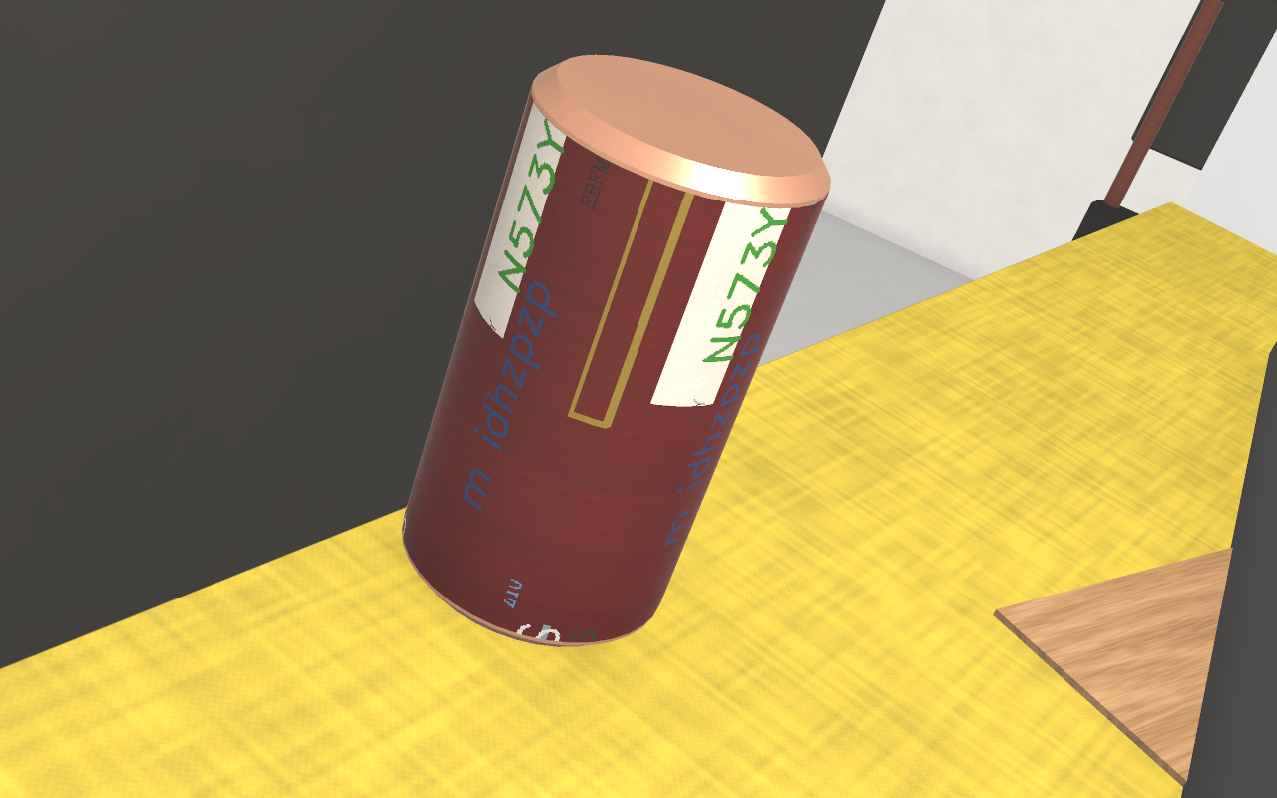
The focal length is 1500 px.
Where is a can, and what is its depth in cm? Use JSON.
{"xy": [607, 345], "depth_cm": 30.3}
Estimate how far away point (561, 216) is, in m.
0.297
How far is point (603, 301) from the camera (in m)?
0.299
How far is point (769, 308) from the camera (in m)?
0.314
